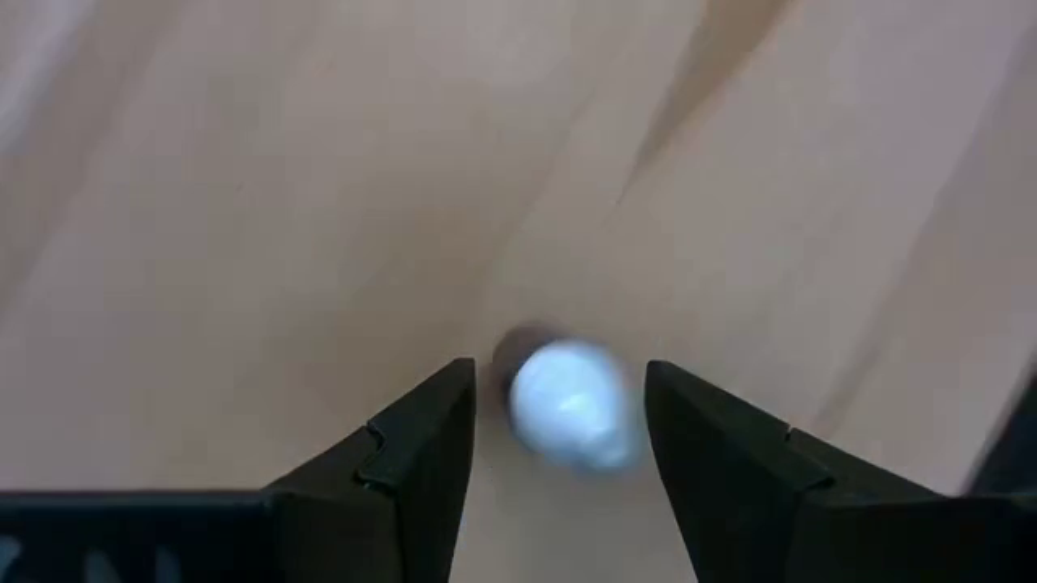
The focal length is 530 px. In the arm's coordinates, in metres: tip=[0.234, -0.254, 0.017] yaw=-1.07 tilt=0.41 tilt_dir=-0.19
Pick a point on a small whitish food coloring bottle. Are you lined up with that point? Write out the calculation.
Small whitish food coloring bottle: pixel (567, 402)
Spot straight below the gripper: (570, 387)
Offset right in the picture ≈ -0.002 m
Offset up in the picture ≈ -0.002 m
Picture right, in the arm's axes = (cos(yaw), sin(yaw)) = (cos(-1.07), sin(-1.07)) = (0.480, -0.877)
Picture up, in the arm's axes = (-sin(yaw), cos(yaw)) = (0.877, 0.480)
Move = offset right × picture right + offset up × picture up = -0.002 × (0.480, -0.877) + (-0.002) × (0.877, 0.480) = (-0.003, 0.001) m
New position = tip + move = (0.234, -0.254) + (-0.003, 0.001) = (0.231, -0.253) m
Length of the move = √((-0.003)² + 0.001²) = 0.003 m
Lined up (within 0.02 m)? 0.003 < 0.02, so yes
